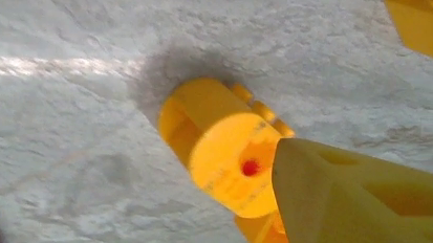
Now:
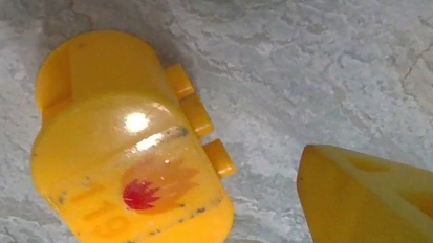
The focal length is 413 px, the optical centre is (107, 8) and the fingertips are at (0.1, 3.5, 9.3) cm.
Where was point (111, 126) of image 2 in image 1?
[225, 136]
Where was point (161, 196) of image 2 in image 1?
[262, 163]
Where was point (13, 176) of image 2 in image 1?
[158, 189]
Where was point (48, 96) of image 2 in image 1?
[169, 132]
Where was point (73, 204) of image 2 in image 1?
[218, 187]
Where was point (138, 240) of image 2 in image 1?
[257, 193]
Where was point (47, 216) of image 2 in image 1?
[185, 205]
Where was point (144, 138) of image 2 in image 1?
[244, 135]
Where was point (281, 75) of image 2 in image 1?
[295, 63]
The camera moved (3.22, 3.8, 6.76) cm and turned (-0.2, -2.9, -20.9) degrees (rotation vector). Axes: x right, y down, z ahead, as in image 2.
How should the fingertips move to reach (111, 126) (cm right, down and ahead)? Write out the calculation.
Match in image 1: (225, 136)
Lens distortion: small
Without the rotation = (225, 136) rotated by (0.2, 2.9, 20.9) degrees = (193, 174)
Shift in x = 193 - 111 = 82 px
Pixels from centre = 193 - 107 = 86 px
Depth = (focal length * move right - pixels from centre * move ahead) / shift = (413 * 3.22 - 86 * 6.76) / 82 = (1329.86 - 581.36) / 82 = 748.5 / 82 = 9.1 cm
Right of the camera = (x - centre x) * depth / focal length = (111 - 107) * 9.1 / 413 = 0.1 cm
Down from the camera = (y - centre y) * depth / focal length = (126 - 8) * 9.1 / 413 = 2.6 cm
From the fingertips = (right, down, depth) - fingertips = (0.1, 2.6, 9.1) - (0.1, 3.5, 9.3) = (0.0, -0.9, -0.2) cm
Would the fingertips close on that exact spot? yes
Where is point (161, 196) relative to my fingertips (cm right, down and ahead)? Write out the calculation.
Match in image 1: (262, 163)
Lens distortion: small
Without the rotation = (262, 163) rotated by (0.2, 2.9, 20.9) degrees = (219, 214)
Shift in x = 219 - 161 = 58 px
Pixels from centre = 219 - 107 = 112 px
Depth = (focal length * move right - pixels from centre * move ahead) / shift = (413 * 3.22 - 112 * 6.76) / 58 = (1329.86 - 757.12) / 58 = 572.74 / 58 = 9.9 cm
Right of the camera = (x - centre x) * depth / focal length = (161 - 107) * 9.9 / 413 = 1.3 cm
Down from the camera = (y - centre y) * depth / focal length = (196 - 8) * 9.9 / 413 = 4.5 cm
From the fingertips = (right, down, depth) - fingertips = (1.3, 4.5, 9.9) - (0.1, 3.5, 9.3) = (1.2, 1.0, 0.6) cm
Would the fingertips close on that exact spot? maybe
